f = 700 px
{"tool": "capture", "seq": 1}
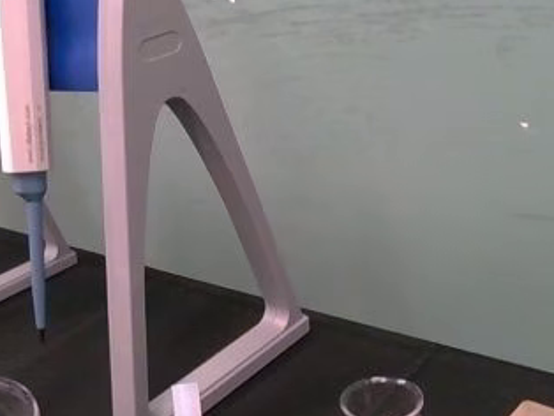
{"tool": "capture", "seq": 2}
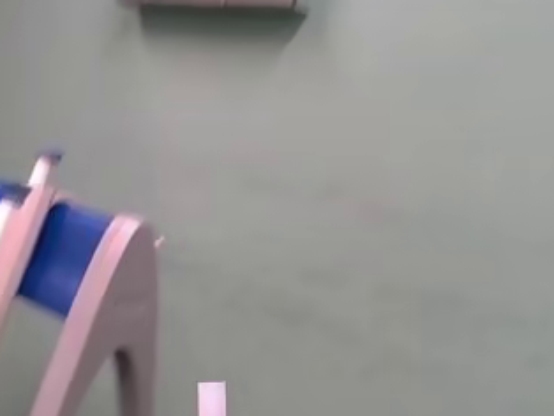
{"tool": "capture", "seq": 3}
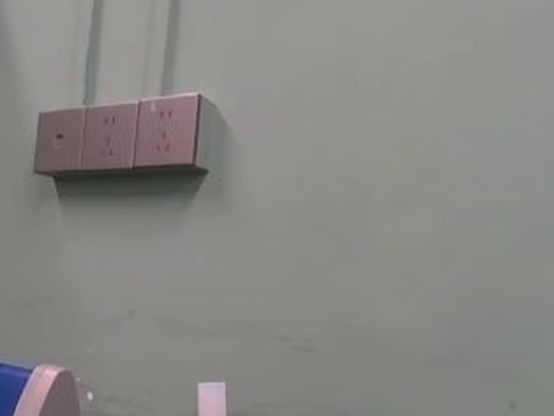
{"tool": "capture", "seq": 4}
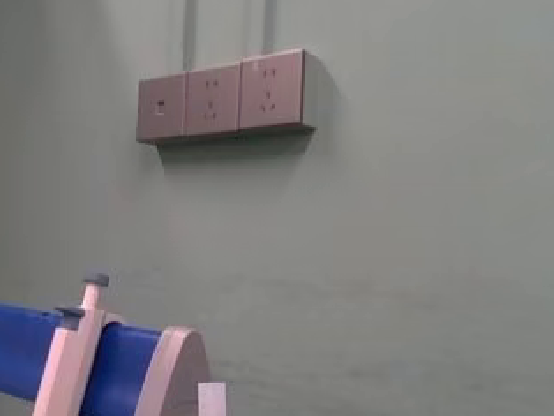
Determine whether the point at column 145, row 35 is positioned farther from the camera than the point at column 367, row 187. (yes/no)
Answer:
Yes.
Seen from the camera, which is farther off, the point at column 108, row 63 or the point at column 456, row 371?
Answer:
The point at column 108, row 63.
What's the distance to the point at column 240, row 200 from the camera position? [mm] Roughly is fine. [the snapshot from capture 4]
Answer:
886 millimetres.
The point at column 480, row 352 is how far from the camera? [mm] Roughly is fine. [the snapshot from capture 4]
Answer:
708 millimetres.
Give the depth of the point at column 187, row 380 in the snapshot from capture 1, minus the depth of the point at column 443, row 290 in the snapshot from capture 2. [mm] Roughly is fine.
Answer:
-260 millimetres.
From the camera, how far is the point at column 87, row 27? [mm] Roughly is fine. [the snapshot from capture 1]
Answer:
374 millimetres.
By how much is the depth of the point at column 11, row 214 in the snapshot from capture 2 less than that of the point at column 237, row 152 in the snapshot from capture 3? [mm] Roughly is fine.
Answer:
409 millimetres.
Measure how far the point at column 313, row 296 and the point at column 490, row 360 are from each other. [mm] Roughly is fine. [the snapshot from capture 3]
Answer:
184 millimetres.
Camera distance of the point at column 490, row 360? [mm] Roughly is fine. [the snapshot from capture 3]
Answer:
670 millimetres.
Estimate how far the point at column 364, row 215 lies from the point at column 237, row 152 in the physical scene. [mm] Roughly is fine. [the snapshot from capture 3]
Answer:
174 millimetres.
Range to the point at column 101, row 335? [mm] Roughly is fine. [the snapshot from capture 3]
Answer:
863 millimetres.
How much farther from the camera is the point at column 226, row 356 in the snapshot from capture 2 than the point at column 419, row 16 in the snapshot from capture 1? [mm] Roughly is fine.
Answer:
137 millimetres.
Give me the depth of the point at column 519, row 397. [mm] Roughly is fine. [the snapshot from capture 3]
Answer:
653 millimetres.
